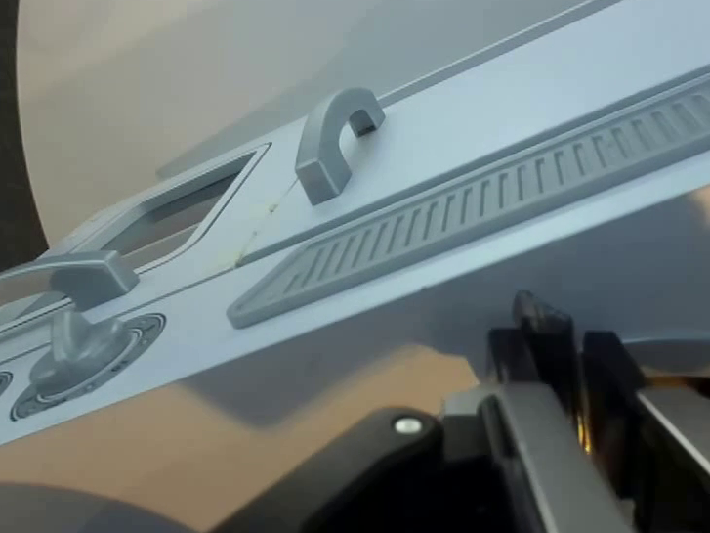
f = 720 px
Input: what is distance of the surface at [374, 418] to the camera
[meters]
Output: 0.118 meters
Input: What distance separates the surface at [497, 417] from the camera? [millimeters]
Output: 120 millimeters
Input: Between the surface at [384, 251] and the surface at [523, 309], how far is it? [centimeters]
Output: 5.6 centimeters
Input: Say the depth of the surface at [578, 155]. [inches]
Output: 7.9 inches
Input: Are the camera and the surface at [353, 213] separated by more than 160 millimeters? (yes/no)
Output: Yes
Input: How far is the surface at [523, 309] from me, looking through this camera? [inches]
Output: 6.4 inches
